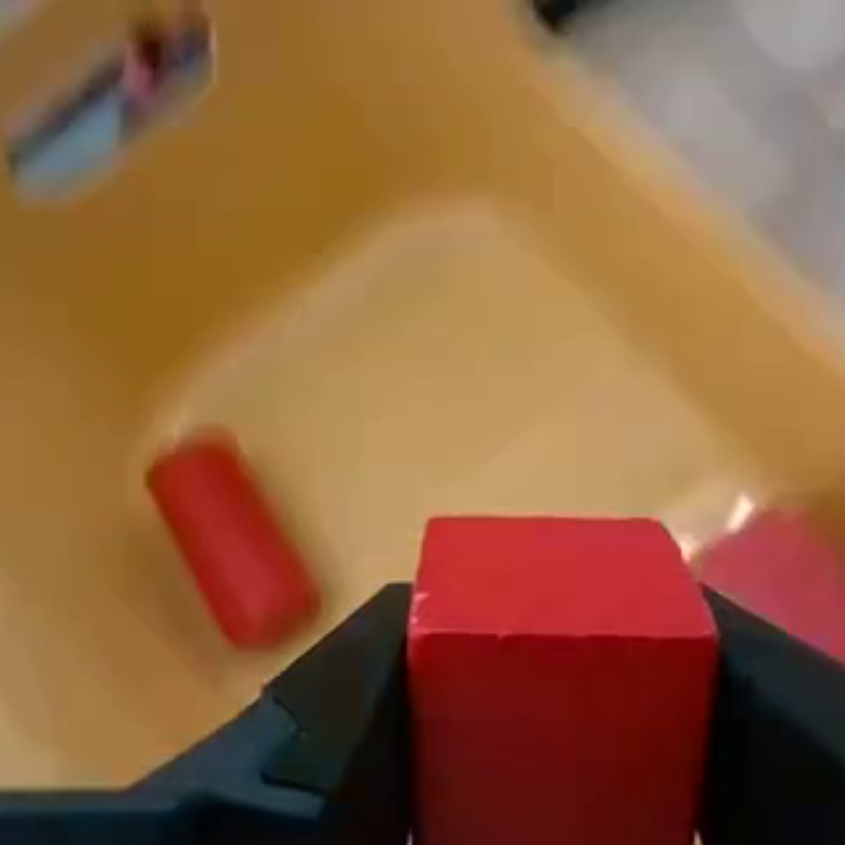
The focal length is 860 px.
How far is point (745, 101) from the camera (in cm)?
27.0
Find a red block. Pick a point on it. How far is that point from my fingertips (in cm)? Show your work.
Where the fingertips would meet: at (535, 634), depth: about 11.0 cm
Red block: at (563, 642), depth: about 7.7 cm
Ahead = object depth - fingertip depth = 7.7 - 11.0 = -3.3 cm
Right of the fingertips: about 0.0 cm
Down from the fingertips: about -0.5 cm
Total distance = sqrt(ahead^2 + right^2 + down^2) = sqrt((-3.3)^2 + 0.0^2 + (-0.5)^2) = 3.3 cm
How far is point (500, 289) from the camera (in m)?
0.264
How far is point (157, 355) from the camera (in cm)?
26.1
